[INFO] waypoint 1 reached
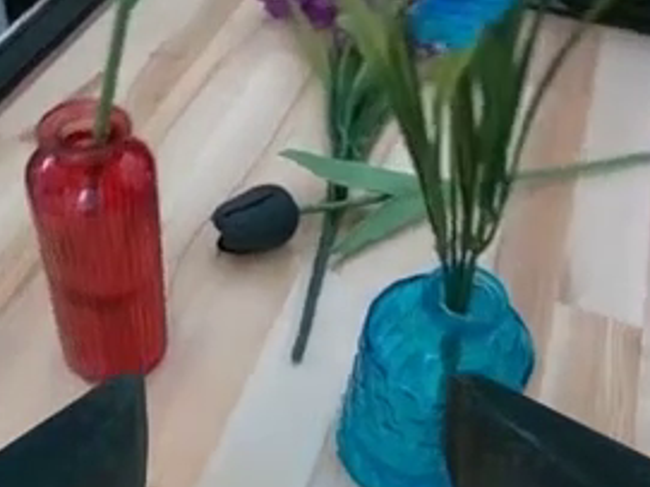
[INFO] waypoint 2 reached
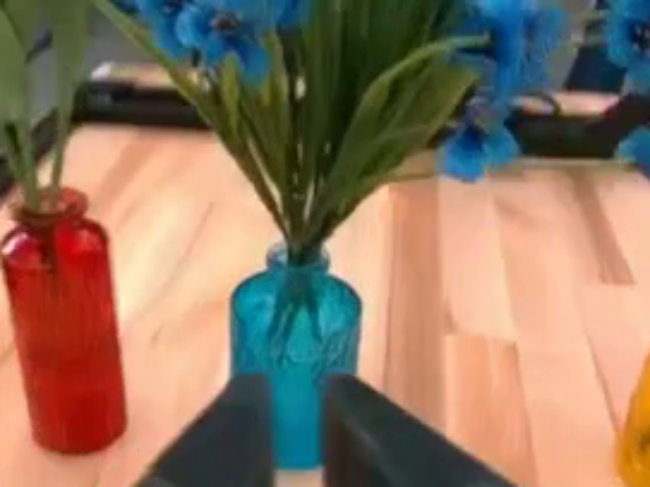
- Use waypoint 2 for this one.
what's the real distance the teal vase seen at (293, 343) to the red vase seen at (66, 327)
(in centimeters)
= 10.8
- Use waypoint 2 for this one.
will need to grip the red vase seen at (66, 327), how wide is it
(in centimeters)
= 4.9
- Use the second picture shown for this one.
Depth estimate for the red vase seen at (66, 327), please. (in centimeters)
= 36.8
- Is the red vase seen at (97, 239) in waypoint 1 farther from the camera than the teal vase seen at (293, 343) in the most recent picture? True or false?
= false
